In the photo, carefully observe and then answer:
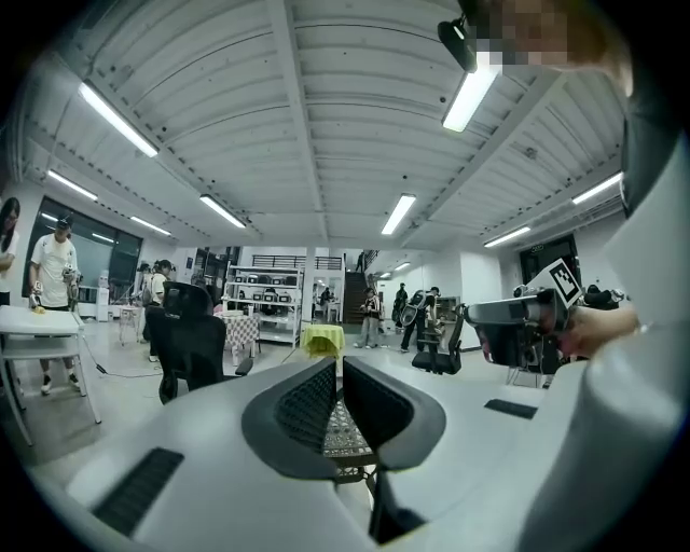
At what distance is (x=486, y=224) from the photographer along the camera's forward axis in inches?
114.47

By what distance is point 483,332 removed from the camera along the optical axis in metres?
0.182

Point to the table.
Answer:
[347,432]

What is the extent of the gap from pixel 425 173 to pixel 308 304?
3667 millimetres

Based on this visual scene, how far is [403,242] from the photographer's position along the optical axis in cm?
391.4

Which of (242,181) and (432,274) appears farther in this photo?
(432,274)

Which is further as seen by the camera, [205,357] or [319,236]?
[319,236]

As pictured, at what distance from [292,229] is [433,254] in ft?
13.466

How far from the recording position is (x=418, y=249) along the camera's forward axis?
4375 millimetres

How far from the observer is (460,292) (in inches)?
131.53

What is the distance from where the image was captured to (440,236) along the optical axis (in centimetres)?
381.6

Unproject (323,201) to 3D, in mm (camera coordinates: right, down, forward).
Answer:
(-329, -1340, 2753)

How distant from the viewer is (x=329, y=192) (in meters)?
2.499

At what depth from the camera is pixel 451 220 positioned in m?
2.995

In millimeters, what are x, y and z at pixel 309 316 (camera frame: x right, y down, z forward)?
(-821, 1037, 4007)

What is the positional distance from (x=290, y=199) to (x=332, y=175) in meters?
1.025

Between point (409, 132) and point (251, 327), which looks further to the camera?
point (251, 327)

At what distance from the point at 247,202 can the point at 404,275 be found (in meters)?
4.613
